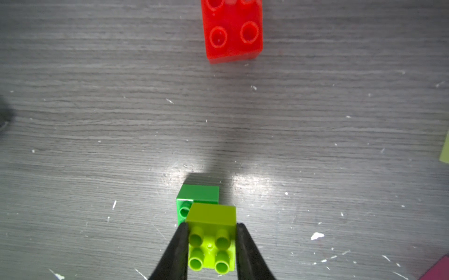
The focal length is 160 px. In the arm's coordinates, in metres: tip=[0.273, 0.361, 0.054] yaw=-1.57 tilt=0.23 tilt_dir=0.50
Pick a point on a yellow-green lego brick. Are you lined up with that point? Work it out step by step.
Yellow-green lego brick: at (211, 242)
Spot straight below the gripper: (218, 230)
Gap right in the picture ≈ -0.003 m
Gap up in the picture ≈ -0.002 m
Picture right, in the arm's axes = (cos(yaw), sin(yaw)) = (cos(-1.57), sin(-1.57)) = (0.001, -1.000)
Picture up, in the arm's axes = (-sin(yaw), cos(yaw)) = (1.000, 0.001)
Move = gap right × picture right + gap up × picture up = -0.003 × (0.001, -1.000) + (-0.002) × (1.000, 0.001) = (-0.002, 0.003) m
New position = tip + move = (0.273, 0.361) + (-0.002, 0.003) = (0.271, 0.364) m
Distance to move = √((-0.002)² + 0.003²) = 0.004 m
Lined up (within 0.02 m)? 0.004 < 0.02, so yes
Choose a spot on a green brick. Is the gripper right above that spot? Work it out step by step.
Green brick: at (194, 196)
Spot straight below the gripper: (218, 230)
Gap right in the picture ≈ -0.020 m
Gap up in the picture ≈ 0.005 m
Picture right, in the arm's axes = (cos(yaw), sin(yaw)) = (cos(-1.57), sin(-1.57)) = (0.001, -1.000)
Picture up, in the arm's axes = (-sin(yaw), cos(yaw)) = (1.000, 0.001)
Move = gap right × picture right + gap up × picture up = -0.020 × (0.001, -1.000) + 0.005 × (1.000, 0.001) = (0.005, 0.020) m
New position = tip + move = (0.273, 0.361) + (0.005, 0.020) = (0.278, 0.381) m
Distance to move = √(0.005² + 0.020²) = 0.021 m
Lined up (within 0.02 m)? 0.021 ≥ 0.02, so no
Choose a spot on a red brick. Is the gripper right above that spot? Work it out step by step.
Red brick: at (233, 32)
Spot straight below the gripper: (218, 230)
Gap right in the picture ≈ 0.005 m
Gap up in the picture ≈ 0.105 m
Picture right, in the arm's axes = (cos(yaw), sin(yaw)) = (cos(-1.57), sin(-1.57)) = (0.001, -1.000)
Picture up, in the arm's axes = (-sin(yaw), cos(yaw)) = (1.000, 0.001)
Move = gap right × picture right + gap up × picture up = 0.005 × (0.001, -1.000) + 0.105 × (1.000, 0.001) = (0.105, -0.005) m
New position = tip + move = (0.273, 0.361) + (0.105, -0.005) = (0.378, 0.356) m
Distance to move = √(0.105² + (-0.005)²) = 0.105 m
Lined up (within 0.02 m)? 0.105 ≥ 0.02, so no
